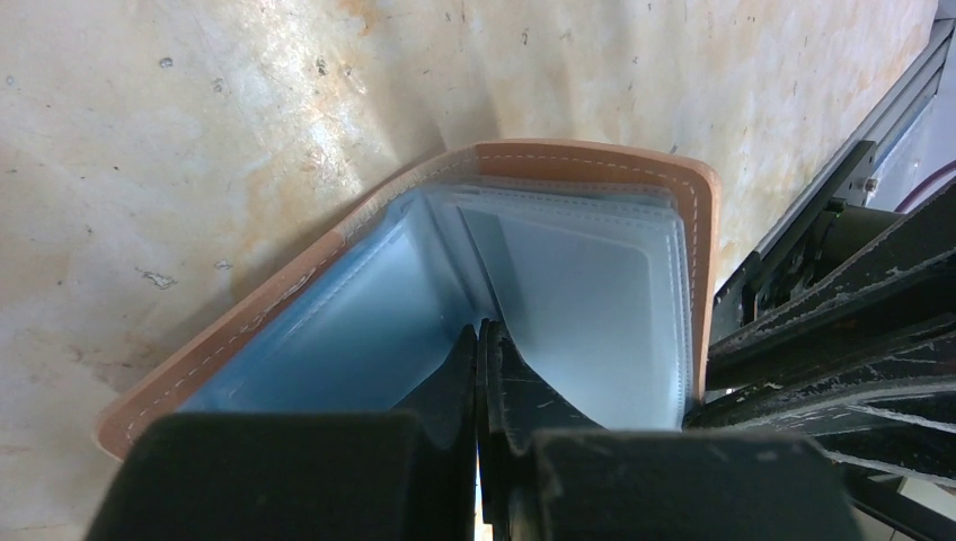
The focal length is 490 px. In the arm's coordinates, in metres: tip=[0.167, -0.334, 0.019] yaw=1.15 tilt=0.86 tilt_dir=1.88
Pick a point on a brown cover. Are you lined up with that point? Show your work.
Brown cover: pixel (536, 160)
Where the gripper would land if it went straight down: (486, 333)
Offset right in the image ~ -0.006 m, ignoring height (the point only appears right of the landing spot because of the viewpoint)
Offset up in the image ~ 0.055 m
Image right, in the arm's axes = (cos(yaw), sin(yaw)) = (cos(1.15), sin(1.15)) = (0.408, 0.913)
Image up, in the arm's axes = (-sin(yaw), cos(yaw)) = (-0.913, 0.408)
Move = offset right * image right + offset up * image up = -0.006 * (0.408, 0.913) + 0.055 * (-0.913, 0.408) = (-0.053, 0.017) m
Goal = tip + move = (0.167, -0.334) + (-0.053, 0.017) = (0.114, -0.317) m
Distance to move = sqrt((-0.053)**2 + 0.017**2) = 0.056 m
Lined up (within 0.02 m)? 0.056 >= 0.02, so no
